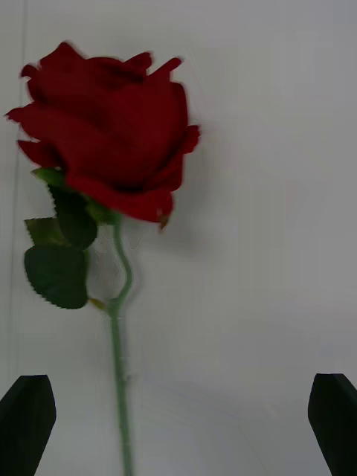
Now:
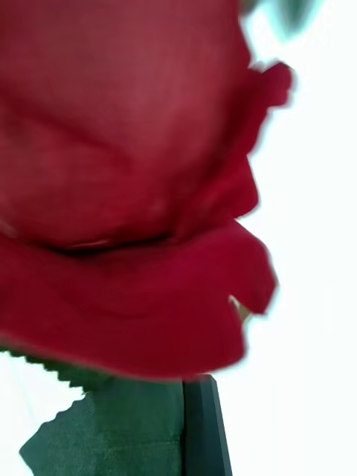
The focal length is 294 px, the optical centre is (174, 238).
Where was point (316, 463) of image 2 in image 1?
out of view
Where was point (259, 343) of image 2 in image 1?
out of view
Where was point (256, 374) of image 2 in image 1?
out of view
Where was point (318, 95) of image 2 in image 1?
out of view
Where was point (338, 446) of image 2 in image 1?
out of view
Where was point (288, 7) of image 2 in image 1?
out of view
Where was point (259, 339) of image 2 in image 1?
out of view
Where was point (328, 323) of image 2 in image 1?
out of view
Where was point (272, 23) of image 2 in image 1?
out of view
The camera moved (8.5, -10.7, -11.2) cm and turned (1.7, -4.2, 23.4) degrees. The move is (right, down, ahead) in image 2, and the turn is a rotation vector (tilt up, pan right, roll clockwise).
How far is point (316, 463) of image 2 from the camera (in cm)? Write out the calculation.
Match in image 1: out of view, so can't triangulate
Depth by eye ~ 31.2 cm
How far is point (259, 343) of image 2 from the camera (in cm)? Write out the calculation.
Match in image 1: out of view, so can't triangulate
Depth by eye ~ 29.2 cm
